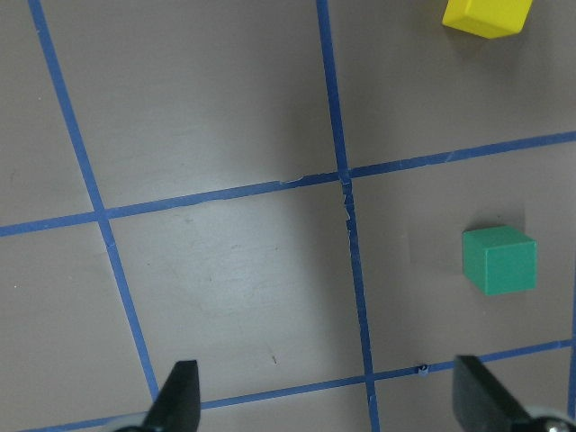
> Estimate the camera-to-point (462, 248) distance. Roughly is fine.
434 mm
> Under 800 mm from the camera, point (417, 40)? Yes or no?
yes
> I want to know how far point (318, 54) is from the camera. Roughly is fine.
372 mm
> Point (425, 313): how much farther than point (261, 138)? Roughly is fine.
64 mm
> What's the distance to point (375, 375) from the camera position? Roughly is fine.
475 mm
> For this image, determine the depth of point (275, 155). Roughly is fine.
396 mm
